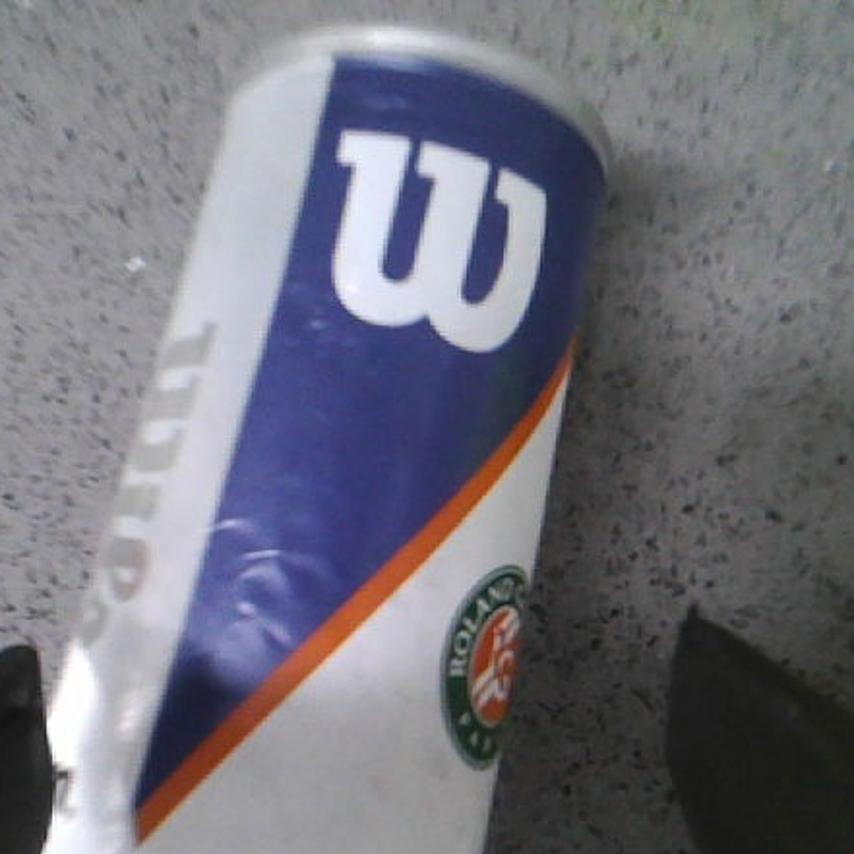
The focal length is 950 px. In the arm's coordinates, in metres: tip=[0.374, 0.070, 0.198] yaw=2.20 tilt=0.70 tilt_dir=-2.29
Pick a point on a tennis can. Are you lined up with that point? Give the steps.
Tennis can: pixel (347, 504)
Going straight down, the gripper lands at: (385, 709)
Gap right in the image ≈ -0.004 m
Gap up in the image ≈ 0.027 m
Image right, in the arm's axes = (cos(yaw), sin(yaw)) = (cos(2.20), sin(2.20)) = (-0.589, 0.808)
Image up, in the arm's axes = (-sin(yaw), cos(yaw)) = (-0.808, -0.589)
Move = gap right × image right + gap up × image up = -0.004 × (-0.589, 0.808) + 0.027 × (-0.808, -0.589) = (-0.019, -0.019) m
Goal = tip + move = (0.374, 0.070) + (-0.019, -0.019) = (0.355, 0.051) m
Length of the move = √((-0.019)² + (-0.019)²) = 0.027 m
Lined up (within 0.02 m)? 0.027 ≥ 0.02, so no
